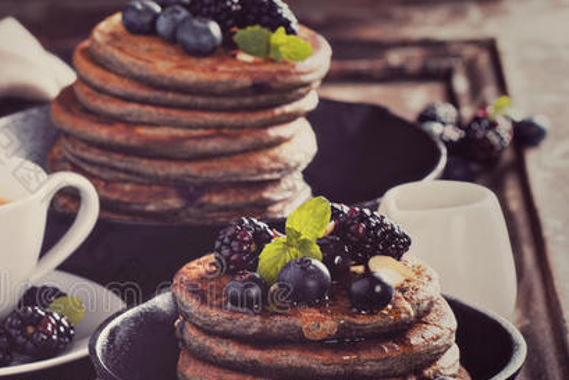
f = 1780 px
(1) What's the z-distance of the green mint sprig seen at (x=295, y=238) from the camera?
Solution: 64.7 cm, roughly.
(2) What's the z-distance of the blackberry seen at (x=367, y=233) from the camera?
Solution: 65.4 cm, roughly.
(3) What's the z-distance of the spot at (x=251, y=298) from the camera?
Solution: 63.6 cm, roughly.
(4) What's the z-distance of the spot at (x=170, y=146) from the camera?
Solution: 79.0 cm, roughly.
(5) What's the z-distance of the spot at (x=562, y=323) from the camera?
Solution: 74.7 cm, roughly.
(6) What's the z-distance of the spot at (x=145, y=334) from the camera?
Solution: 68.3 cm, roughly.
